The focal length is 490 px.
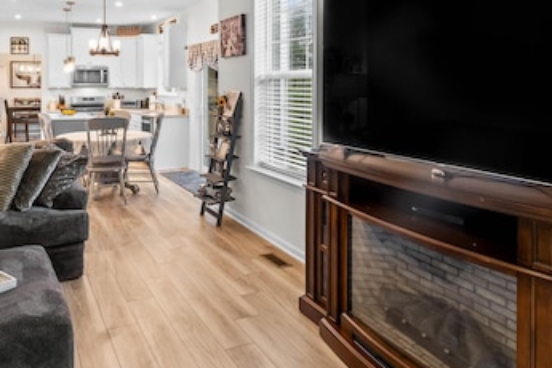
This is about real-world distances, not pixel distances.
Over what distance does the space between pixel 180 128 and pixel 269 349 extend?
5.83 meters

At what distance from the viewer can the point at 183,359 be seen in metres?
2.41

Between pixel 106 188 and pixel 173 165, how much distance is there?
1704 mm

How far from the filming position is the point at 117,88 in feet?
30.0

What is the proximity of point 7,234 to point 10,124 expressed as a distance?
4437 mm

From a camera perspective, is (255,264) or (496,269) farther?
(255,264)

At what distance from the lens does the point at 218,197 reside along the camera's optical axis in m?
4.83

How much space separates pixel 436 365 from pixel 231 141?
3016 millimetres

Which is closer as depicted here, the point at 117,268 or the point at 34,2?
the point at 117,268

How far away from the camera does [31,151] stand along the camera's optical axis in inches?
129

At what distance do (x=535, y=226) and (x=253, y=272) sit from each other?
90.0 inches

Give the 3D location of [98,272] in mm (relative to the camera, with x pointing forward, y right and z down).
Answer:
(3447, -1322, 657)

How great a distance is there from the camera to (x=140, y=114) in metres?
7.47

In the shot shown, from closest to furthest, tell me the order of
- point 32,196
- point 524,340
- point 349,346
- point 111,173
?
1. point 524,340
2. point 349,346
3. point 32,196
4. point 111,173

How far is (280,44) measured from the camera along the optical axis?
420 cm

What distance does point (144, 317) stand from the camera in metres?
2.81

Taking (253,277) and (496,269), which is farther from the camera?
(253,277)

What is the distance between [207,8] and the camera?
22.6 feet

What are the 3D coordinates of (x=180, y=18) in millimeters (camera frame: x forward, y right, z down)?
(7812, -1614, -2744)

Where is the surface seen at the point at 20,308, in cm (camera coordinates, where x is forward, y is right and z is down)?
(186, -105, 51)

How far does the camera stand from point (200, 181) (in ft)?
23.0

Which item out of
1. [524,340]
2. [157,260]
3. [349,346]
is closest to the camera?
[524,340]

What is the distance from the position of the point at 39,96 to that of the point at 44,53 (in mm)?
819
